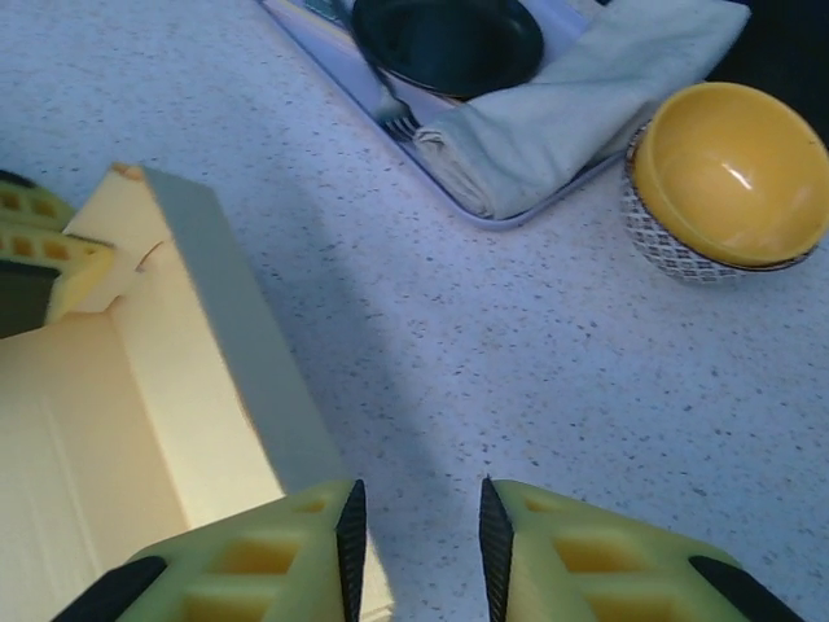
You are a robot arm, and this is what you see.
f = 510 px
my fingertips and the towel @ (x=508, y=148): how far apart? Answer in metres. 0.288 metres
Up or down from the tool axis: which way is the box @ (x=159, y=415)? down
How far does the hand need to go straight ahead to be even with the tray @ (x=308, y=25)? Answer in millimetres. 391 millimetres
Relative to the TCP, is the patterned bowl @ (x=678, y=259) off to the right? yep
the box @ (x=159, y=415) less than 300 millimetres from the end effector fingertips yep
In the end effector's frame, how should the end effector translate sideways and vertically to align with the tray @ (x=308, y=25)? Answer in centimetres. left 8.8 centimetres / up 10.3 centimetres
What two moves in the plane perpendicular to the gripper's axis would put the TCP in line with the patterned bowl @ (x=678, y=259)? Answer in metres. right 0.145 metres / down 0.025 metres
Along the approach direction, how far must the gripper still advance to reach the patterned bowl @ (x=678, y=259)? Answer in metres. 0.201 metres
